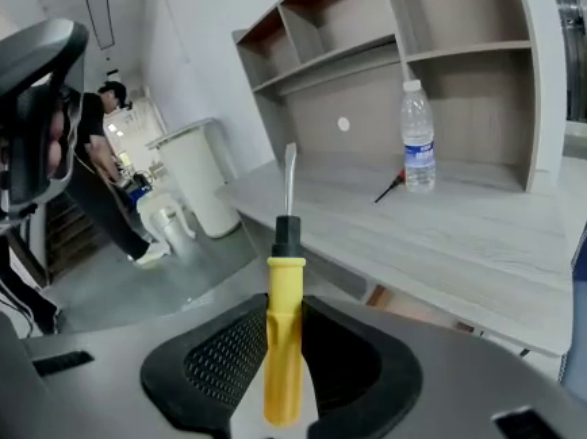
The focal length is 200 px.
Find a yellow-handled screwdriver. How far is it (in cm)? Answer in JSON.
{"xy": [282, 324], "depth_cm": 9.8}
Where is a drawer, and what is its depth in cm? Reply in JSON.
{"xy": [392, 300], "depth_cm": 34.4}
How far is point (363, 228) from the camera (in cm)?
34.3
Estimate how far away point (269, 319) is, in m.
0.100
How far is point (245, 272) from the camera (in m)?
0.973
